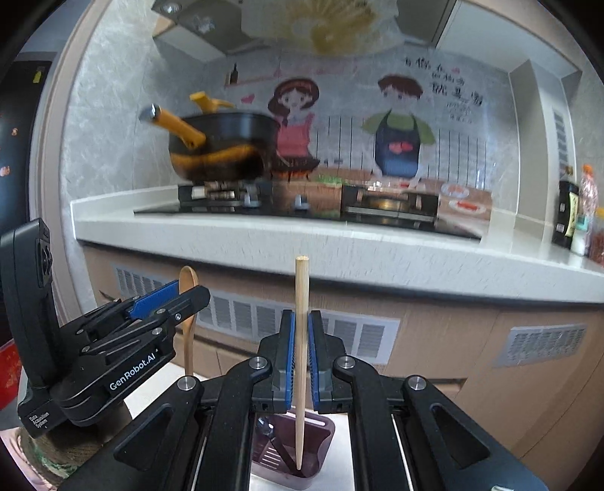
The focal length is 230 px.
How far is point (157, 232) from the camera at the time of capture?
311 millimetres

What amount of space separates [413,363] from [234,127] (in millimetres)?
565

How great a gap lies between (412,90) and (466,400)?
92.4cm

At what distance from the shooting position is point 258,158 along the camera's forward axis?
53.1cm

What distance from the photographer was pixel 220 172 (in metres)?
0.493

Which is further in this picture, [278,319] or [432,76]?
[432,76]

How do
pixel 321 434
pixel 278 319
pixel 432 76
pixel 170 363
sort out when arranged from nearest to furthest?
pixel 321 434 < pixel 278 319 < pixel 170 363 < pixel 432 76

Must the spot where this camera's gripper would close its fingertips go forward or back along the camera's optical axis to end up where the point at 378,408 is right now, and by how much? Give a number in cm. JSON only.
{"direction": "back", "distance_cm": 7.5}

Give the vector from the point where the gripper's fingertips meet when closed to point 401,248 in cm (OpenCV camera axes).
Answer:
(10.4, -4.5, 9.8)

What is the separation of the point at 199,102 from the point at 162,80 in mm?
458

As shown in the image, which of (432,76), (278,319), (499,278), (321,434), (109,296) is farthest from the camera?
(432,76)

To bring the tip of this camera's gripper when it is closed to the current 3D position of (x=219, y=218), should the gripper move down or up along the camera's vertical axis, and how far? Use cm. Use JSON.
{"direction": "up", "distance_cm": 9.1}

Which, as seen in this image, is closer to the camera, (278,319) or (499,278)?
(499,278)

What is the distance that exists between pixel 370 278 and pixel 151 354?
0.217 metres

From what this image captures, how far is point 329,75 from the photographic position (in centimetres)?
66.8

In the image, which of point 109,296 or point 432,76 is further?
point 432,76

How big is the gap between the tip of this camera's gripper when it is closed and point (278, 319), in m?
0.202

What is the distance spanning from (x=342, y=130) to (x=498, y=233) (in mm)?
605

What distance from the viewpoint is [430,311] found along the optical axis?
0.260 m

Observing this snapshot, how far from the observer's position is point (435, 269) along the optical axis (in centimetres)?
22.2

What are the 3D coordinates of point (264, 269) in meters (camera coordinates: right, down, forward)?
(-0.043, 0.016, 0.277)

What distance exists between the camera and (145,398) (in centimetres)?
32.1

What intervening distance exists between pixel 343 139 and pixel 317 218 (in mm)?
559

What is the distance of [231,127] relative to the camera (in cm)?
44.2

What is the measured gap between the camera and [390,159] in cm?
71.4

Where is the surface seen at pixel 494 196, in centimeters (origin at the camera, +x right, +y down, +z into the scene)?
(73.1, -22.3, 62.5)

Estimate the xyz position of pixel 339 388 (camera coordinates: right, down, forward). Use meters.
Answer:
(0.013, 0.045, 0.069)
